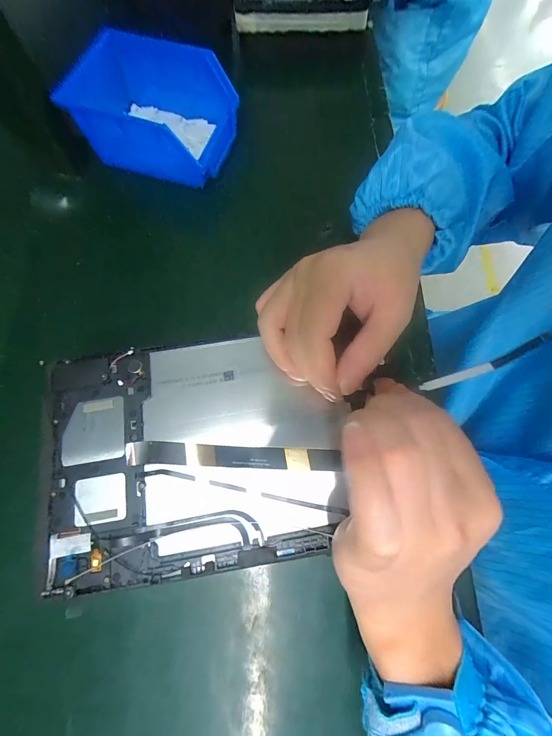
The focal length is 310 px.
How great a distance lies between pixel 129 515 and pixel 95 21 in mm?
537

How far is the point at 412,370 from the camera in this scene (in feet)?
0.926

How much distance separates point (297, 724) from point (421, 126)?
43.0 cm

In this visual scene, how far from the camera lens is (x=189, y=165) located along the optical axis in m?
0.305

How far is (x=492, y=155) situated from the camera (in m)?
0.239

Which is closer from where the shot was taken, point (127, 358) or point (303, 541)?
point (303, 541)

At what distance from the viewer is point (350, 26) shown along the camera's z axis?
36.6cm

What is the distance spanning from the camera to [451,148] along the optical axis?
232mm

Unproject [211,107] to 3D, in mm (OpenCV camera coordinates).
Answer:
(-70, -285, 342)

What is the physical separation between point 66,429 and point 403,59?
0.890 m

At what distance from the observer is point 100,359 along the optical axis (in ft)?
0.734

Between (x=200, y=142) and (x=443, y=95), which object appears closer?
(x=200, y=142)

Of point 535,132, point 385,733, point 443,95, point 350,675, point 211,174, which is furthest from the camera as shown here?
point 443,95

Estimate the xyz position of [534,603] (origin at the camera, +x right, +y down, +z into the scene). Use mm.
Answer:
(168, 153, 203)

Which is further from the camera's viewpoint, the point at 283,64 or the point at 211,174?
the point at 283,64

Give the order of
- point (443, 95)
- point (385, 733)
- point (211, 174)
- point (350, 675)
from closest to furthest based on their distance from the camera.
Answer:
1. point (385, 733)
2. point (350, 675)
3. point (211, 174)
4. point (443, 95)

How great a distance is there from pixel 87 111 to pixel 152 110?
0.322ft

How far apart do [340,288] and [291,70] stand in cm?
42.0

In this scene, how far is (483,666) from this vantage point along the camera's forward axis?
176mm

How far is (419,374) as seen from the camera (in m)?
0.280

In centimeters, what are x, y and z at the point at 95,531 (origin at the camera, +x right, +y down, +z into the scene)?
(-11.2, 10.2, 19.4)

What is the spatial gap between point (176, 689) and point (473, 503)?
0.748 metres

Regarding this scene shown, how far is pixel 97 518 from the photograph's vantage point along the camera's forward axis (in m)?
0.197
